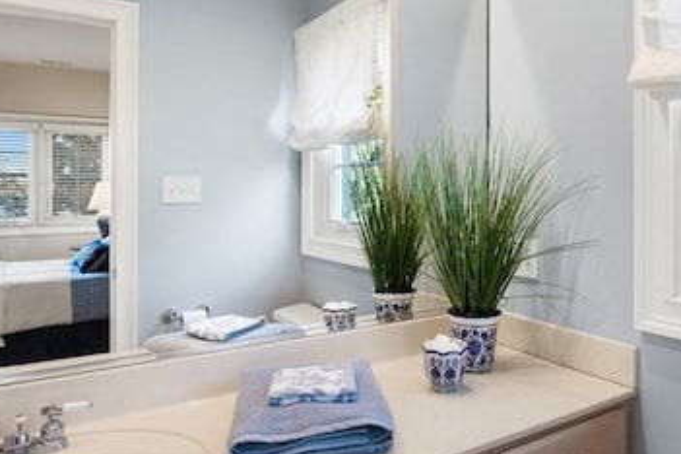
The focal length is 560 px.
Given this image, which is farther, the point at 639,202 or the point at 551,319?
the point at 551,319

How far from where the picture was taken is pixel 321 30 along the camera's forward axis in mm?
1390

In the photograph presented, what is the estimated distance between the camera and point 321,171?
1428mm

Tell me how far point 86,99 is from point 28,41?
0.45 feet

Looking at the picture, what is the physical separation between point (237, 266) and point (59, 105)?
1.59 ft

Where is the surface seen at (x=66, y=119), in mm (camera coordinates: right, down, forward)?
(-516, -212, 1176)

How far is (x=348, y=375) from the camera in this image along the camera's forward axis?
1.14 m

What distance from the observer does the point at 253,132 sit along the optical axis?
4.43 ft

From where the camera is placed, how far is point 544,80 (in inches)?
54.2

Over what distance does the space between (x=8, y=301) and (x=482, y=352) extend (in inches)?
38.1

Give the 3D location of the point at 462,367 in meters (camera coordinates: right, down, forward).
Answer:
(0.27, 0.30, 1.21)

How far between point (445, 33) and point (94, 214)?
1022 mm

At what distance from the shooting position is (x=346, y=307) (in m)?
1.46

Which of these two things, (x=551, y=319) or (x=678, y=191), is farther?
(x=551, y=319)

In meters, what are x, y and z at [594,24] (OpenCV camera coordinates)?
(0.60, -0.48, 1.22)

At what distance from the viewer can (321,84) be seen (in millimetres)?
1401

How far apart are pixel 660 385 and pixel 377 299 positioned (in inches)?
27.9

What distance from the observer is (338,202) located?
1.45 meters

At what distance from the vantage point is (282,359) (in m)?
1.34

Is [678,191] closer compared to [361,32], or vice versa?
[678,191]

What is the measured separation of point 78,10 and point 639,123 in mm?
1171
